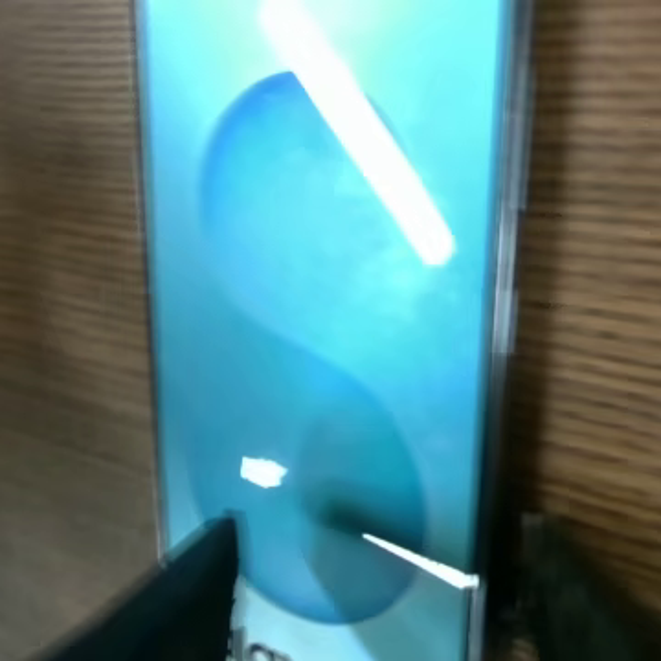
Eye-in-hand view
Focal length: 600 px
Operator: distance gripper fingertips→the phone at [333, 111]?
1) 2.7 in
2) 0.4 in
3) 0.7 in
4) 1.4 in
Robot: 1) 2.7 in
